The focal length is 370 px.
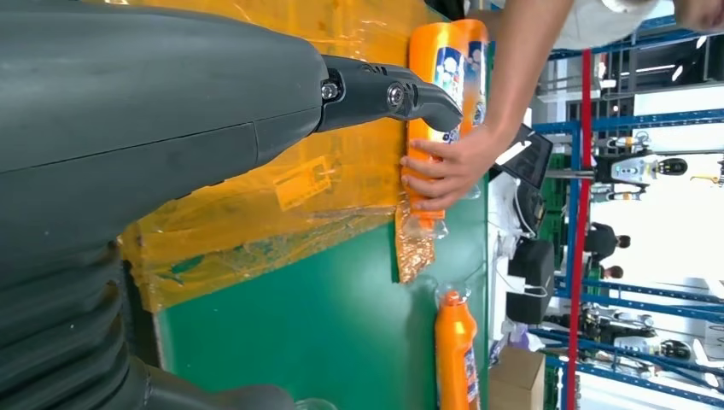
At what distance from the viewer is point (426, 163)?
485 millimetres

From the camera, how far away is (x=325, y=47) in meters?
0.377
